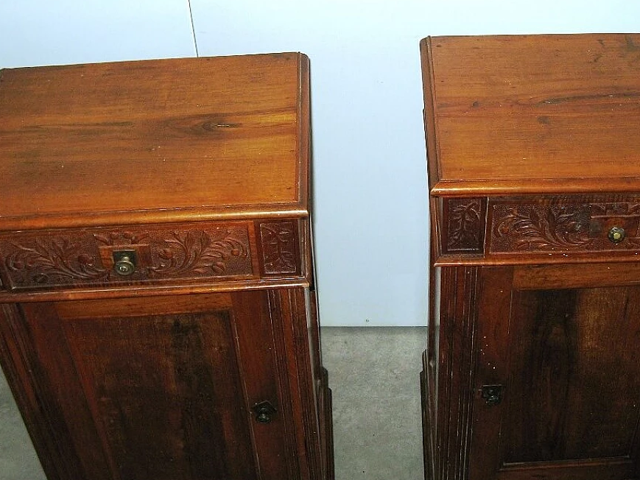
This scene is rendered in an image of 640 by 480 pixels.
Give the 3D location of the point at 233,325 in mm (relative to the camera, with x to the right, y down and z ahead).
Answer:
(-141, 139, 1374)

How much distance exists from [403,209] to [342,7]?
0.52 meters

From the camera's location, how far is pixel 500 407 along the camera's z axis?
1.53m

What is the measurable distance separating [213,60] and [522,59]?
22.2 inches

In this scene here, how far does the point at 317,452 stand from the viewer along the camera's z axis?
5.14ft

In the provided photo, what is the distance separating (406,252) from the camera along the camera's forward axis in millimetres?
2100

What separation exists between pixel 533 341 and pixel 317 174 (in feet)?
2.43

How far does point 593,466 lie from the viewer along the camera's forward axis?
1624mm

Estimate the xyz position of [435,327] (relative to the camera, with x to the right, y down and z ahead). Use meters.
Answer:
(0.24, 0.18, 1.74)

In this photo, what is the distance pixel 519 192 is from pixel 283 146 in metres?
0.37

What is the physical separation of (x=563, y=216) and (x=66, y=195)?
2.44 ft

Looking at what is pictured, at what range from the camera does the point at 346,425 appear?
2013 mm

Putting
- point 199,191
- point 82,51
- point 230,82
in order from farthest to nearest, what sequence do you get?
1. point 82,51
2. point 230,82
3. point 199,191

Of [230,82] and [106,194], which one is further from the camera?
[230,82]

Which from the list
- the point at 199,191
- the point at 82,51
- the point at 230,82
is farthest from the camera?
the point at 82,51

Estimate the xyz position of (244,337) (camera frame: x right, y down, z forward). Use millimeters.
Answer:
(-125, 161, 1386)

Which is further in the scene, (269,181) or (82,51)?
(82,51)

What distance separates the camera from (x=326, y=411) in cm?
197

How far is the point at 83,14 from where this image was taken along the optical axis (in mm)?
1764

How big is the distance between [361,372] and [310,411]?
673 mm

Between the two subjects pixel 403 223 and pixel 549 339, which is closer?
pixel 549 339

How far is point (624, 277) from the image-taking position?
1.34 meters

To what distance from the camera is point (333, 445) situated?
196 cm
